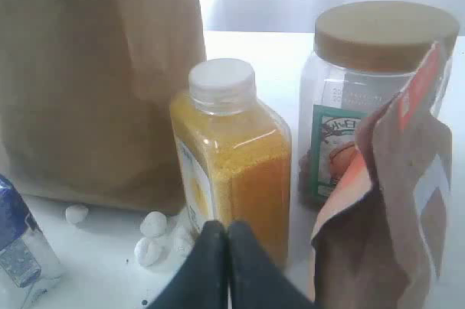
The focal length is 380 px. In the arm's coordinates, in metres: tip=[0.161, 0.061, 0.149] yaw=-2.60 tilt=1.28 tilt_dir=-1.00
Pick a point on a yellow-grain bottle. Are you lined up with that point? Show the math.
Yellow-grain bottle: at (232, 154)
Where the gripper would land if lowered vertically: below the picture
Offset right in the picture: about 0.004 m
Offset up in the picture: about 0.094 m
Picture right, in the arm's axes = (cos(yaw), sin(yaw)) = (cos(-2.60), sin(-2.60)) = (-0.857, -0.516)
Picture up, in the arm's axes = (-sin(yaw), cos(yaw)) = (0.516, -0.857)
Move = offset right * picture right + offset up * picture up = 0.004 * (-0.857, -0.516) + 0.094 * (0.516, -0.857) = (0.045, -0.083) m
Goal = tip + move = (0.161, 0.061) + (0.045, -0.083) = (0.206, -0.022) m
Distance to move = sqrt(0.045^2 + (-0.083)^2) = 0.094 m
Lined up (within 0.02 m)? 0.094 >= 0.02, so no
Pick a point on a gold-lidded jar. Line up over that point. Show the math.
Gold-lidded jar: at (374, 82)
Where the gripper would land if lowered vertically: below the picture
Offset right in the picture: about 0.098 m
Offset up in the picture: about 0.148 m
Picture right, in the arm's axes = (cos(yaw), sin(yaw)) = (cos(-2.60), sin(-2.60)) = (-0.857, -0.516)
Picture up, in the arm's axes = (-sin(yaw), cos(yaw)) = (0.516, -0.857)
Move = offset right * picture right + offset up * picture up = 0.098 * (-0.857, -0.516) + 0.148 * (0.516, -0.857) = (-0.008, -0.177) m
Goal = tip + move = (0.161, 0.061) + (-0.008, -0.177) = (0.153, -0.116) m
Distance to move = sqrt((-0.008)^2 + (-0.177)^2) = 0.177 m
Lined up to begin with (within 0.02 m)? 0.177 >= 0.02, so no
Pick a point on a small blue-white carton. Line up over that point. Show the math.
Small blue-white carton: at (6, 245)
Where the gripper would land if lowered vertically: below the picture
Offset right in the picture: about -0.148 m
Offset up in the picture: about 0.088 m
Picture right, in the arm's axes = (cos(yaw), sin(yaw)) = (cos(-2.60), sin(-2.60)) = (-0.857, -0.516)
Picture up, in the arm's axes = (-sin(yaw), cos(yaw)) = (0.516, -0.857)
Move = offset right * picture right + offset up * picture up = -0.148 * (-0.857, -0.516) + 0.088 * (0.516, -0.857) = (0.172, 0.001) m
Goal = tip + move = (0.161, 0.061) + (0.172, 0.001) = (0.333, 0.062) m
Distance to move = sqrt(0.172^2 + 0.001^2) = 0.172 m
Lined up to begin with (within 0.02 m)? 0.172 >= 0.02, so no
